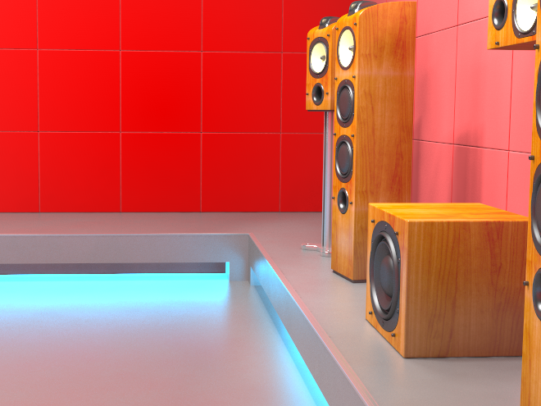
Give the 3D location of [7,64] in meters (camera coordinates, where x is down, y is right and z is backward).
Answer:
(-0.84, -1.59, -4.27)

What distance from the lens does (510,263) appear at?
6.38ft

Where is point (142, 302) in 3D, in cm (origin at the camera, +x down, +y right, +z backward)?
(46, -59, -335)

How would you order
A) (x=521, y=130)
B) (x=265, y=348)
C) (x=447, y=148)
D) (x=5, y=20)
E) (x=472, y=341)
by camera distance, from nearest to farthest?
(x=472, y=341) < (x=521, y=130) < (x=265, y=348) < (x=447, y=148) < (x=5, y=20)

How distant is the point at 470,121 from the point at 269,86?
1768mm

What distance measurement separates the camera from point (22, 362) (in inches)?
99.3

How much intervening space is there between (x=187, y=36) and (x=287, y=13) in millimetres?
636

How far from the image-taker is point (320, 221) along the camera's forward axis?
426cm

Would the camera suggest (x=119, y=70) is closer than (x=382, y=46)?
No

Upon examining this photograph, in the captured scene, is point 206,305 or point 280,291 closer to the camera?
point 280,291

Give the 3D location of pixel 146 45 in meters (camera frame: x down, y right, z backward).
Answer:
(-0.96, -0.76, -4.37)

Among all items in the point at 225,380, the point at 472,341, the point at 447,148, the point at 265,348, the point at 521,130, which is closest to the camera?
the point at 472,341

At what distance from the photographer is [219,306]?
332 cm

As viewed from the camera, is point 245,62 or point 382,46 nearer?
point 382,46

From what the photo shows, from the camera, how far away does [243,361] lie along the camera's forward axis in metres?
2.61

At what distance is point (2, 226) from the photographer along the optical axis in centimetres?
385

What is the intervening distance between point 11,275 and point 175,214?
106 centimetres

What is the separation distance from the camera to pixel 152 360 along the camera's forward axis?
2587mm

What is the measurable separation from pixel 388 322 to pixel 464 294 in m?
0.23

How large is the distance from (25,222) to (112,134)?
0.78 metres

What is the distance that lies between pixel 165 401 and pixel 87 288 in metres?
1.49

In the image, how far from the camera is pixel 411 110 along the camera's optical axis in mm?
2741

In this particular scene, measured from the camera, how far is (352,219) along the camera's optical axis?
8.99 ft
